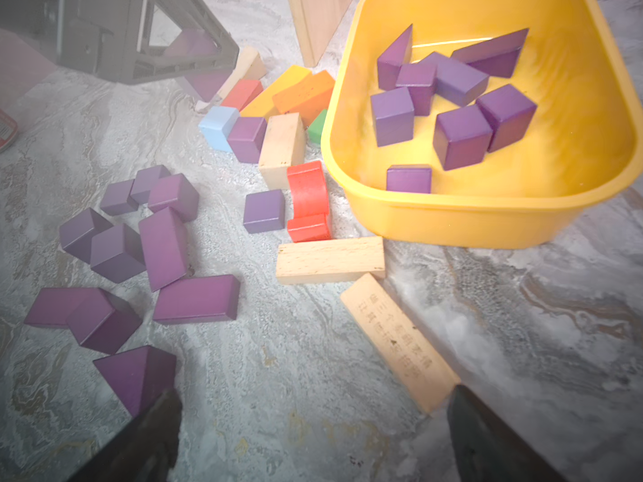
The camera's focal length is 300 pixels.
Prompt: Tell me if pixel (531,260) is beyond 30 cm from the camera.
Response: no

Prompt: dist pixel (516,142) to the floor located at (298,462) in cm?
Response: 25.5 cm

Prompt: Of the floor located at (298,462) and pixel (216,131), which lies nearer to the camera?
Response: the floor located at (298,462)

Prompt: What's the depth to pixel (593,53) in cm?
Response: 18.9 cm

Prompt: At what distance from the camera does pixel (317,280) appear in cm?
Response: 21.4 cm

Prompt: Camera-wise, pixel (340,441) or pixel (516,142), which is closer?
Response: pixel (340,441)

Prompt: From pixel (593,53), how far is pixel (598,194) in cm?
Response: 11.0 cm

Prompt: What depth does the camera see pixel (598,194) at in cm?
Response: 13.8 cm

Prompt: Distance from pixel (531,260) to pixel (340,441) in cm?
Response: 15.4 cm

